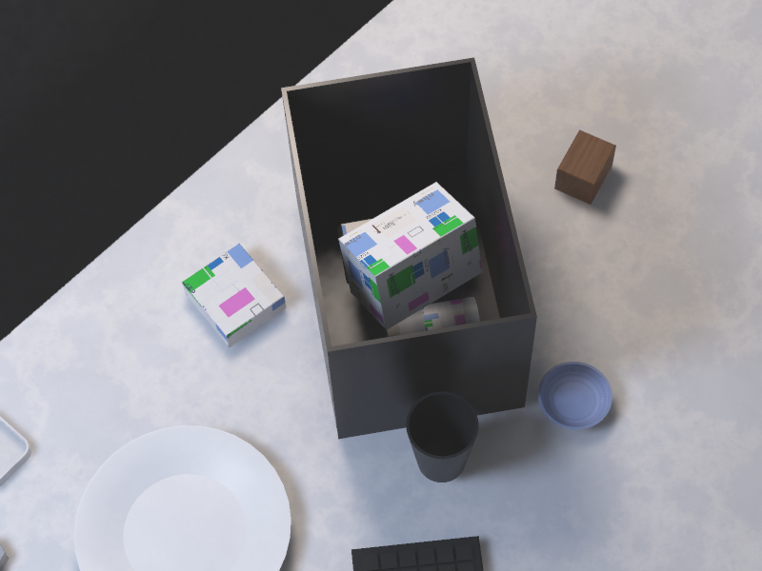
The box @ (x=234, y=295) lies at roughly 179 centimetres from the camera.
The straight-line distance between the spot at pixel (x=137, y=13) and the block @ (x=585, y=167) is 56 centimetres.
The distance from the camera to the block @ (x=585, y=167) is 184 centimetres.
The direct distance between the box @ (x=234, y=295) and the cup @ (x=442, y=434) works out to 27 centimetres.
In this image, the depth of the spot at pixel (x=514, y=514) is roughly 171 centimetres.
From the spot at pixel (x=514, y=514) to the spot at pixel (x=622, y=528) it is 11 centimetres.
